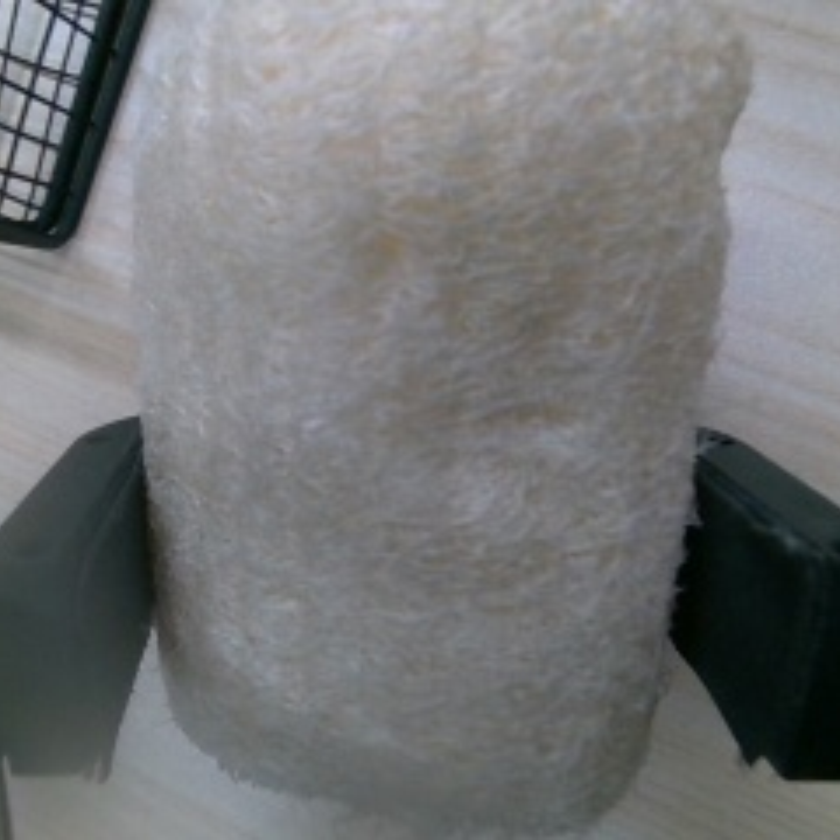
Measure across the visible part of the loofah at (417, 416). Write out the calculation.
True size ~ 5.1 cm
Edge pixels: (145, 416), (691, 416)
Size in pixels = 691 - 145 = 546 px
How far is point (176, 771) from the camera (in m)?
0.150
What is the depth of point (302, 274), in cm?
6.1
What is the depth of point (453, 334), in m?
0.061
